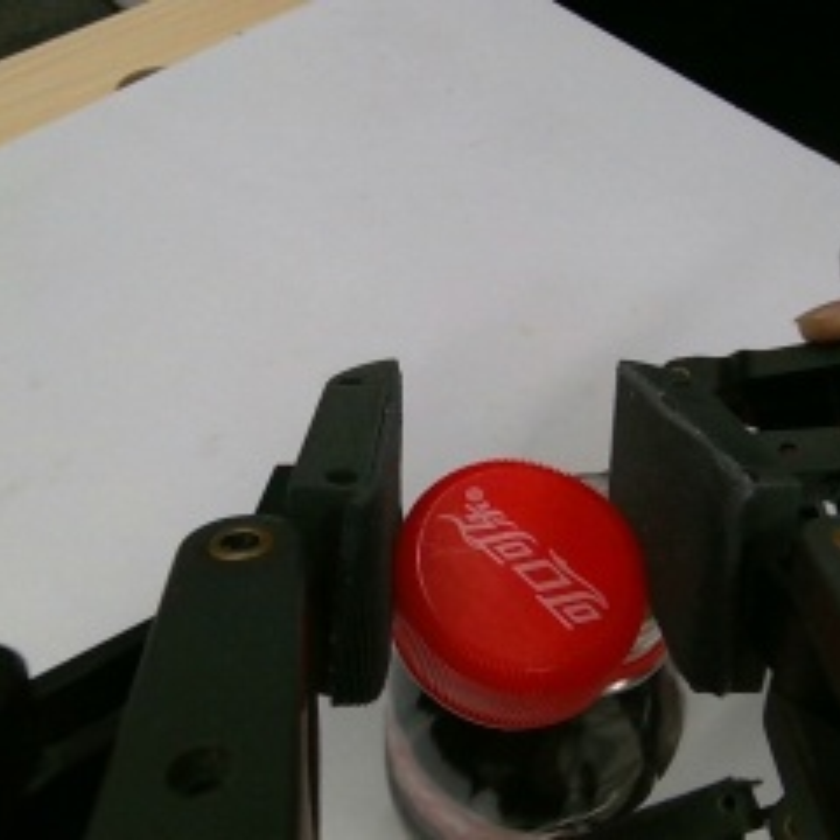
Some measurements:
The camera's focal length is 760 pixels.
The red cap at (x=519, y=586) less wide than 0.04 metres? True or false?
True.
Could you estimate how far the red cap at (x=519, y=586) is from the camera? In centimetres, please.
7.9 centimetres.
